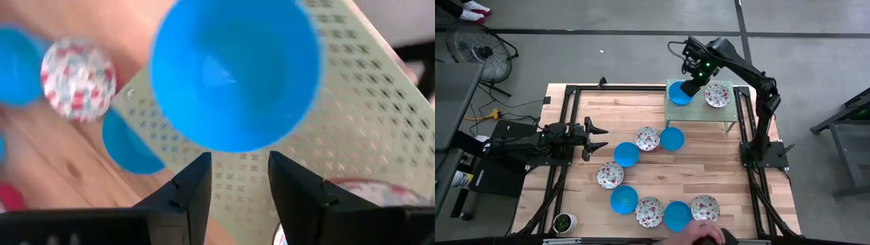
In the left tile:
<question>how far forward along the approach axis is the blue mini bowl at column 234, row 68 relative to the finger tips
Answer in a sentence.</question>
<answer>The axial distance from the jaws to the blue mini bowl at column 234, row 68 is 0.072m.</answer>
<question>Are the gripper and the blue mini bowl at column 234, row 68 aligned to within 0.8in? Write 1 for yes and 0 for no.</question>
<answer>0</answer>
